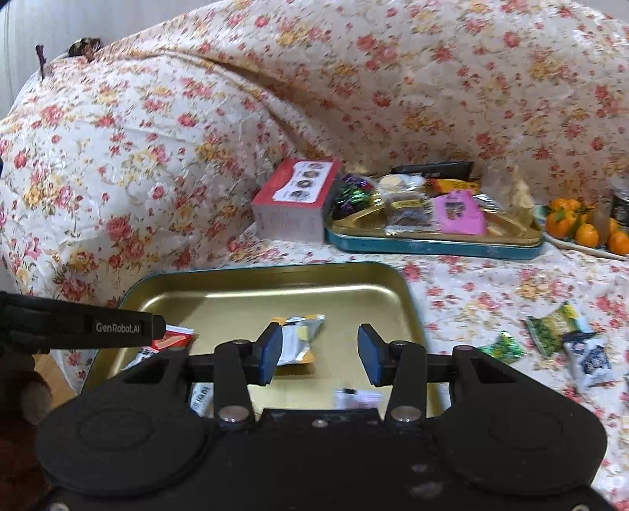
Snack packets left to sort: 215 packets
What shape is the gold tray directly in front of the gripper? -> It is a rectangle with rounded corners.
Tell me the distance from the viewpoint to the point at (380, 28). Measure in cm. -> 32
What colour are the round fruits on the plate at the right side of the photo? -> Bright orange
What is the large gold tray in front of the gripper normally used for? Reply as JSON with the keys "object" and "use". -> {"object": "tray", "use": "holding or carrying items such as food and snacks"}
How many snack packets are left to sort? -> There are 215 packets left to sort.
